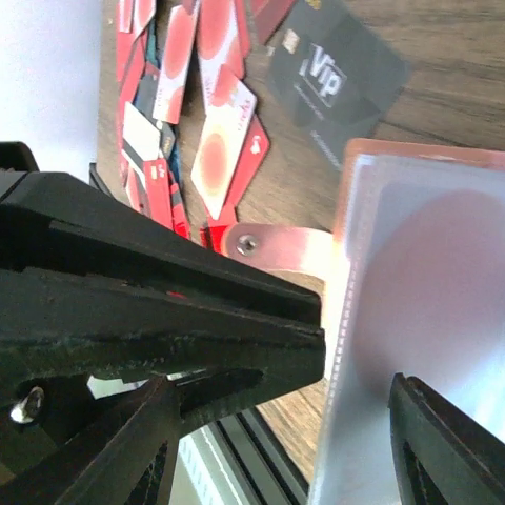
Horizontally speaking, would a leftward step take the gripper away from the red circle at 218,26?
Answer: no
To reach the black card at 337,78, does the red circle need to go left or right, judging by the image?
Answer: right
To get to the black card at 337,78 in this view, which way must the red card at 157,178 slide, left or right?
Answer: right
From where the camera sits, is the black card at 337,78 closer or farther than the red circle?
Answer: closer
